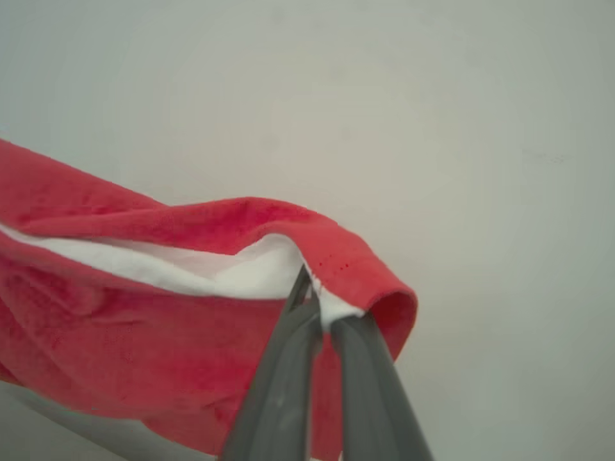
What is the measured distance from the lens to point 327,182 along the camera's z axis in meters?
0.296

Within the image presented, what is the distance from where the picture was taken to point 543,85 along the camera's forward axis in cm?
23.0

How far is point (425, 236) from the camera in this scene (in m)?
0.274

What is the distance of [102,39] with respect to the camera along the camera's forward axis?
0.352 meters

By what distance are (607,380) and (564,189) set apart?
17.8cm

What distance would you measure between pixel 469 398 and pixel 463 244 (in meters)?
0.163

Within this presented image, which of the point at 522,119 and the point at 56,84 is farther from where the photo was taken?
the point at 56,84

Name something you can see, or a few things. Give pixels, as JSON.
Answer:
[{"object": "garment", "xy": [119, 308]}]

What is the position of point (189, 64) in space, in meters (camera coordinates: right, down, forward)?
(-0.112, -0.159, 0.323)

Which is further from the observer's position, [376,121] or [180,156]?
[180,156]

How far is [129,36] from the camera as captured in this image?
34.1 cm

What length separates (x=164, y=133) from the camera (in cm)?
35.4

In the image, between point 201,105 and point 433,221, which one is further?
point 201,105

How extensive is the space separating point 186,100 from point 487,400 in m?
0.425

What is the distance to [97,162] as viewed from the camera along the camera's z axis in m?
0.403

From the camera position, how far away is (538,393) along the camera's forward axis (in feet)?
0.864

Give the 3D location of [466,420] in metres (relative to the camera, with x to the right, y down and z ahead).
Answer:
(0.165, 0.198, 0.297)

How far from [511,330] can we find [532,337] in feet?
0.062
